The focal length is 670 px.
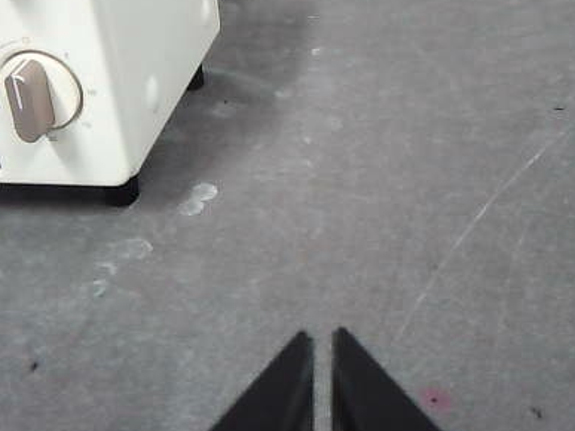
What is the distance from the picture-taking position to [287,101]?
1.495 ft

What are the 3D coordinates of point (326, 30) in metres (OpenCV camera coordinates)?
(0.033, -0.158, 0.563)

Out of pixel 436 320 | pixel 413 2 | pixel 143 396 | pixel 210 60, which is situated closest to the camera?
pixel 143 396

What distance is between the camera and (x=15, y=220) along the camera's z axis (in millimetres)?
356

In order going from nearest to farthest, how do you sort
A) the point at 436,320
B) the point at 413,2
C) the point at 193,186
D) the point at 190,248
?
1. the point at 436,320
2. the point at 190,248
3. the point at 193,186
4. the point at 413,2

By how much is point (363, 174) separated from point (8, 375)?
204 millimetres

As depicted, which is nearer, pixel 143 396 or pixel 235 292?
pixel 143 396

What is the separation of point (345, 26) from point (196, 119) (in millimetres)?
195

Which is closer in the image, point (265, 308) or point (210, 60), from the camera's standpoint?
point (265, 308)

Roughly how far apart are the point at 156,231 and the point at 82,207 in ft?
0.157

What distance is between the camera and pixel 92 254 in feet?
1.084

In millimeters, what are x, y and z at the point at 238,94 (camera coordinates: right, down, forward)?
(-34, -85, 469)

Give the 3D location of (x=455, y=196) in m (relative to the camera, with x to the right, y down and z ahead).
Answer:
(0.090, -0.010, 0.355)

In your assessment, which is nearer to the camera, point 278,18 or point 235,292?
point 235,292

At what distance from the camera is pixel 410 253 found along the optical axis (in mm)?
320

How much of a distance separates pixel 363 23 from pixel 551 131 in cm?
22.4

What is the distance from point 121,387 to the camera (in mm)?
265

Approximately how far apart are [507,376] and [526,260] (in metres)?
0.072

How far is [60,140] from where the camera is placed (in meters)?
0.317

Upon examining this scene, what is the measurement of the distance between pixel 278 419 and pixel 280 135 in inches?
13.35

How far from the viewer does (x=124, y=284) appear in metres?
0.312

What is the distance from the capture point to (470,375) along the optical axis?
0.259 metres

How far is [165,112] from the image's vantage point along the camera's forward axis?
37.2cm
